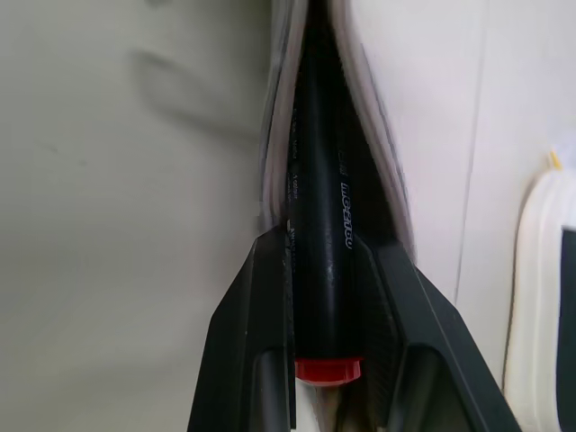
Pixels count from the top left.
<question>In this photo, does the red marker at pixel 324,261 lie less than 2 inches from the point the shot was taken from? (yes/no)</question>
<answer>no</answer>
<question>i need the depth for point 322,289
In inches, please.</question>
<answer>3.1</answer>
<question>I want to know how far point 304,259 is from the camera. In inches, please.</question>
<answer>3.3</answer>
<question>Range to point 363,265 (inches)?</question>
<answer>3.1</answer>
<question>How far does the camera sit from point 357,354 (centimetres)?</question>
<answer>7.7</answer>
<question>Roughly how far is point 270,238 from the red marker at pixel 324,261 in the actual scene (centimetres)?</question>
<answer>1.4</answer>
